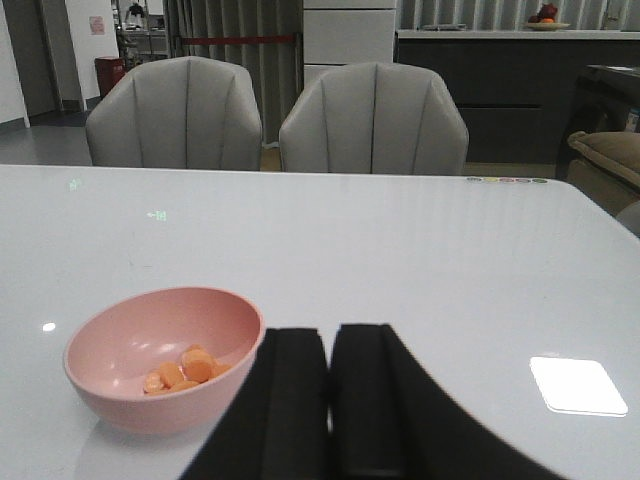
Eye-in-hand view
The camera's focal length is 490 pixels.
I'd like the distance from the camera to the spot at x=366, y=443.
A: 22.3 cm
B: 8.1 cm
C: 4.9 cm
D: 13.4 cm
B
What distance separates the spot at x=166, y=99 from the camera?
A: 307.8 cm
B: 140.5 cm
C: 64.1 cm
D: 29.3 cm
B
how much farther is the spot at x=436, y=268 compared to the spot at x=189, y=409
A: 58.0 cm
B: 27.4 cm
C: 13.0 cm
B
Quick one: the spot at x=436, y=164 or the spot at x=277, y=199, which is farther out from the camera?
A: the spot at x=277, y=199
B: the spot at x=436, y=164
B
